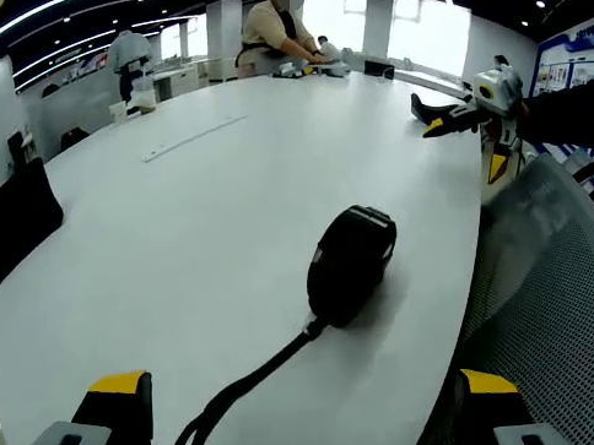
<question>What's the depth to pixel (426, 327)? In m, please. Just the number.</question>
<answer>0.201</answer>
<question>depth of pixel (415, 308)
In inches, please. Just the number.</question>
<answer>8.6</answer>
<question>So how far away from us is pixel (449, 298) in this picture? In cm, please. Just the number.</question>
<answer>22.5</answer>
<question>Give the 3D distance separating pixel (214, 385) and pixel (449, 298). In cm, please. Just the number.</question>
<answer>23.6</answer>
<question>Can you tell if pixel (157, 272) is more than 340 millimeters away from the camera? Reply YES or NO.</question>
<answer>NO</answer>
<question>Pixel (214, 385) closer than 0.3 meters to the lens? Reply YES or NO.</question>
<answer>YES</answer>
